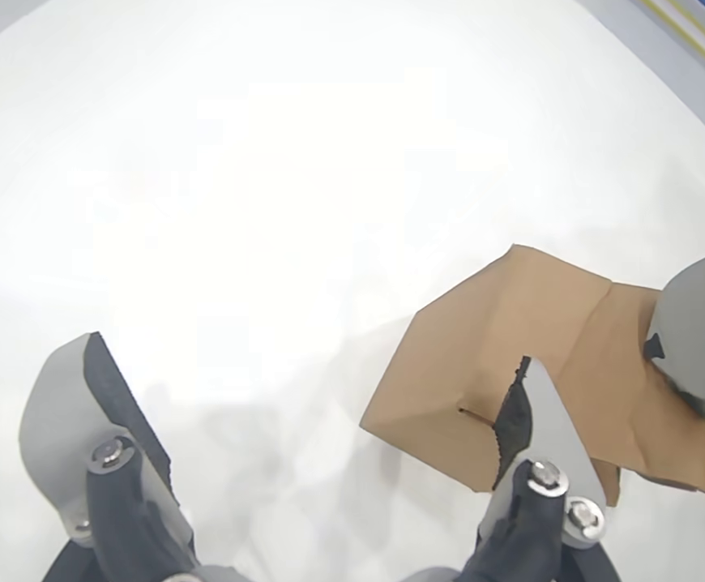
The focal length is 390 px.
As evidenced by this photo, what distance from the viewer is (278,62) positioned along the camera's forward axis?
271 mm

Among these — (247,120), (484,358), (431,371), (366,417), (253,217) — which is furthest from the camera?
(247,120)

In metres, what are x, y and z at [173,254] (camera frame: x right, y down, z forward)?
(-0.091, -0.019, 0.195)

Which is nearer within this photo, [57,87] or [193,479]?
[193,479]

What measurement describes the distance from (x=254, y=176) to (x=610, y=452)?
0.715 ft

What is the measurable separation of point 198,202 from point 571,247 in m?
0.278

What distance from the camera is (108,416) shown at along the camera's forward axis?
0.077 m

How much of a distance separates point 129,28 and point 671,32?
2927mm

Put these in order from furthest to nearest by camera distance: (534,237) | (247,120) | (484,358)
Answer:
(534,237) > (247,120) > (484,358)

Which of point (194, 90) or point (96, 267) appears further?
point (194, 90)

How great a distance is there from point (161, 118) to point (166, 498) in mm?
216

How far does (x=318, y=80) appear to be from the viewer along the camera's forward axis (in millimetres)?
279

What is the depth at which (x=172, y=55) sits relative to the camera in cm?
24.1

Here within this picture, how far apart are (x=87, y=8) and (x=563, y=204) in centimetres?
35.9

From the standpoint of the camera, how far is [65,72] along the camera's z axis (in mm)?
210

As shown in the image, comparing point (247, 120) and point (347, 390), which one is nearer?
point (347, 390)

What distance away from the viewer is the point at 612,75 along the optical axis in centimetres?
45.4

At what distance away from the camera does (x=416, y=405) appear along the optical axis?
0.534 ft

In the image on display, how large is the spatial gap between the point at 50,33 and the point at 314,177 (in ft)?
0.549

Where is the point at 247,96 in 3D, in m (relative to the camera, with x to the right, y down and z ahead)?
(-0.065, -0.119, 0.251)

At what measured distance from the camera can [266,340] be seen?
0.197m

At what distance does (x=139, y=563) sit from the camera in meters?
0.056

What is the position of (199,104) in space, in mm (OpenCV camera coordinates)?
(-90, -109, 235)
